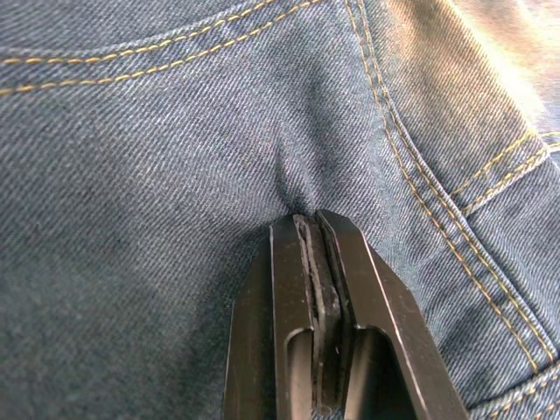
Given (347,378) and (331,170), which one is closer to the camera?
(347,378)

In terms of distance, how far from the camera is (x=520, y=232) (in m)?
0.102

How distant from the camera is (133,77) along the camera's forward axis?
76mm

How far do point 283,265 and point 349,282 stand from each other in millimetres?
13

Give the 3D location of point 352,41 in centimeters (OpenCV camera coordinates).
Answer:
(2.2, -4.8, 10.1)

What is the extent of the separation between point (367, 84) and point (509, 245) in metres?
0.063

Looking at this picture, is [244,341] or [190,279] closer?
[244,341]

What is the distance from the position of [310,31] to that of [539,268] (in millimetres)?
96

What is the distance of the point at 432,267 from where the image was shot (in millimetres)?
98

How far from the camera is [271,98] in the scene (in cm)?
9.4

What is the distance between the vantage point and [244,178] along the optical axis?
9.0cm

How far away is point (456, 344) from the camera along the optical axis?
92mm

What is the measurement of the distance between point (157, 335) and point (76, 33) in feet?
0.218

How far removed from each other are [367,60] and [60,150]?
84mm

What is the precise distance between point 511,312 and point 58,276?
0.111 meters

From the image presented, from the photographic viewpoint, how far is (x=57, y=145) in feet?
0.227

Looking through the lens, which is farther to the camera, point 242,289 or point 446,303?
point 446,303

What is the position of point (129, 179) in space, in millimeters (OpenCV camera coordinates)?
(-32, -6, 74)

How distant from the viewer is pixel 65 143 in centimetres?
7.0

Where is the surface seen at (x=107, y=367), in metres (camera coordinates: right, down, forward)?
(-0.034, 0.032, 0.068)

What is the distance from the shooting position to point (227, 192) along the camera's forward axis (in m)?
0.088
